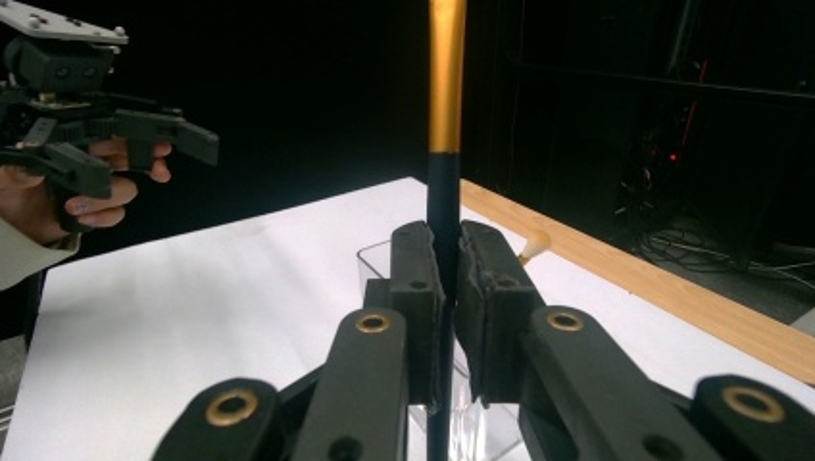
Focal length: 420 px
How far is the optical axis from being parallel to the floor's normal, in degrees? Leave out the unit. 63
